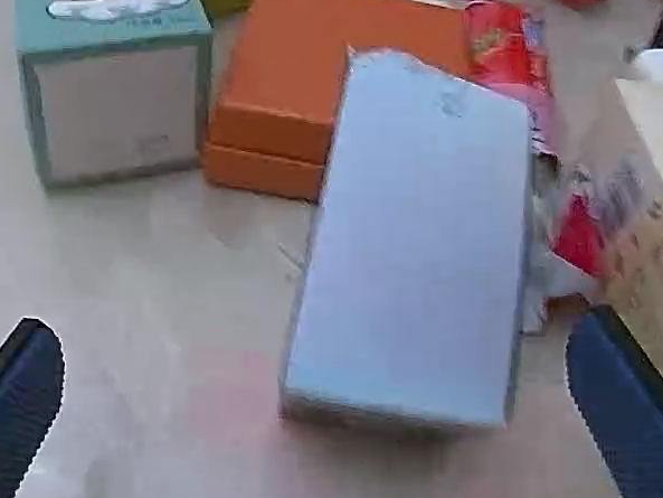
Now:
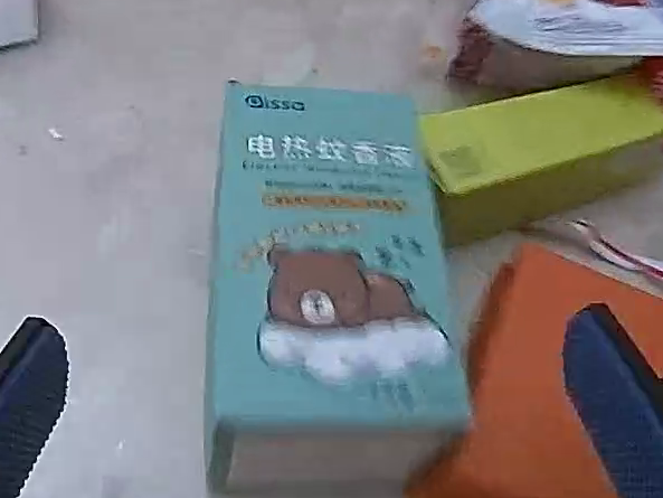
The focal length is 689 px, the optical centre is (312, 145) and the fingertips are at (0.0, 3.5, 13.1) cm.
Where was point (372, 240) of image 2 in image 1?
out of view
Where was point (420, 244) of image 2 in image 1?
out of view
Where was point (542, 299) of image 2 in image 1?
[281, 2]
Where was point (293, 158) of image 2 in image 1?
out of view
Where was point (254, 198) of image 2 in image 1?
out of view
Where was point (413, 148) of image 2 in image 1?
out of view
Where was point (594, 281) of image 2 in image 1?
out of view
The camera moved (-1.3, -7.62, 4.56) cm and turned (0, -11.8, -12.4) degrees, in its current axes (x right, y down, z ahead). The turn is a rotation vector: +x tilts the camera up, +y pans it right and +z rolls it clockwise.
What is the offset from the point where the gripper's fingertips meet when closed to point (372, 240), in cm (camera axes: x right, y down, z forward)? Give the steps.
Same point in image 1: out of view, so can't triangulate
Depth ≈ 13.6 cm
Right of the camera = (x - centre x) * depth / focal length = (372 - 312) * 13.6 / 689 = 1.2 cm
Down from the camera = (y - centre y) * depth / focal length = (240 - 145) * 13.6 / 689 = 1.9 cm
Offset = (right, down, depth) - fingertips = (1.2, 1.9, 13.6) - (0.0, 3.5, 13.1) = (1.2, -1.6, 0.5) cm
Is that point where the fingertips would close? maybe
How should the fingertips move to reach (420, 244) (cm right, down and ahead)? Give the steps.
Same point in image 1: out of view, so can't triangulate
Depth ≈ 13.8 cm
Right of the camera = (x - centre x) * depth / focal length = (420 - 312) * 13.8 / 689 = 2.2 cm
Down from the camera = (y - centre y) * depth / focal length = (244 - 145) * 13.8 / 689 = 2.0 cm
Offset = (right, down, depth) - fingertips = (2.2, 2.0, 13.8) - (0.0, 3.5, 13.1) = (2.2, -1.5, 0.7) cm
Is that point where the fingertips would close? maybe
